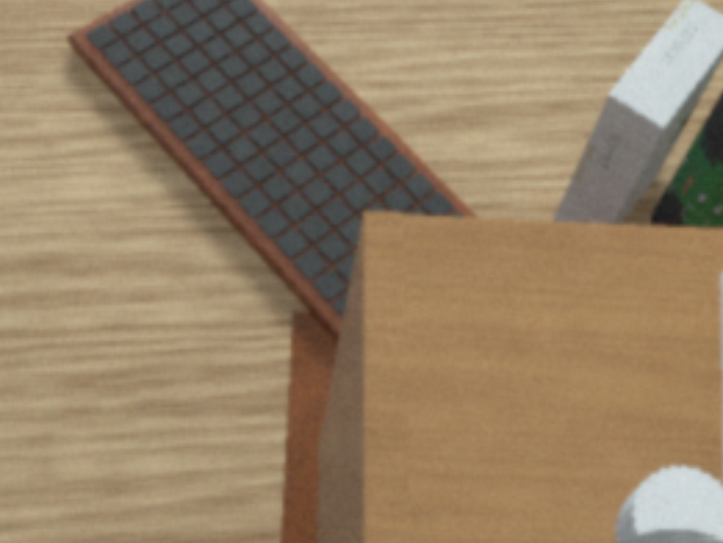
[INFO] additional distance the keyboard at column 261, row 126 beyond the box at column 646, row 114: 14.8 cm
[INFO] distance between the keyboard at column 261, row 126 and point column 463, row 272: 37.4 cm
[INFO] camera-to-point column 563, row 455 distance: 49.9 cm
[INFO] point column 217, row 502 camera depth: 77.3 cm
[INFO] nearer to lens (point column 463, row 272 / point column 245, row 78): point column 463, row 272
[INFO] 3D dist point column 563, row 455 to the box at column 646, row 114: 29.0 cm
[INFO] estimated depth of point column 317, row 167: 86.3 cm
